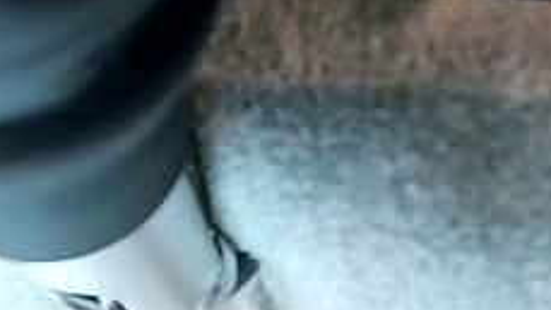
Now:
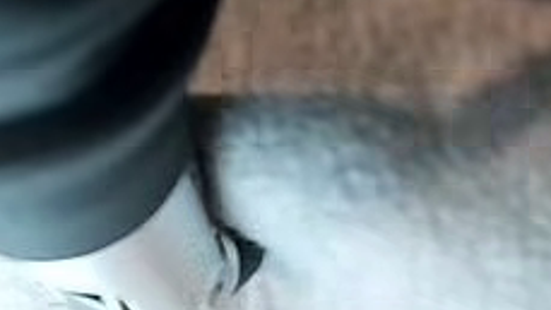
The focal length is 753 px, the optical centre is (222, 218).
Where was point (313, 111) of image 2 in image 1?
moved
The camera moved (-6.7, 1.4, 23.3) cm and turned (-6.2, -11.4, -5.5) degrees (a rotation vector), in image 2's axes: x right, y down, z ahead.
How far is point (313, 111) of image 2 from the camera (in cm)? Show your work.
Same point in image 1: it moved, so can't triangulate
Depth ~ 9.4 cm
